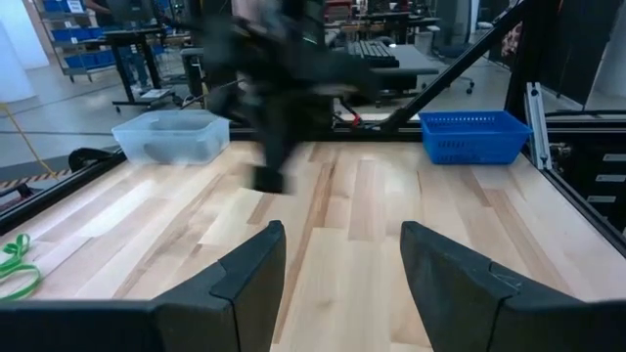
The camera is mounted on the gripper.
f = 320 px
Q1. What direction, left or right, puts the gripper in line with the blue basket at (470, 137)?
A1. right

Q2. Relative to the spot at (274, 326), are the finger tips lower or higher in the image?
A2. higher

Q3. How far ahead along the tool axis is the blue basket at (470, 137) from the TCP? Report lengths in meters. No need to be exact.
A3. 0.37

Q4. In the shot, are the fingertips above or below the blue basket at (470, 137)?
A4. below

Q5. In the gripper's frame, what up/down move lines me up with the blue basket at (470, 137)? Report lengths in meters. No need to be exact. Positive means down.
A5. 0.05

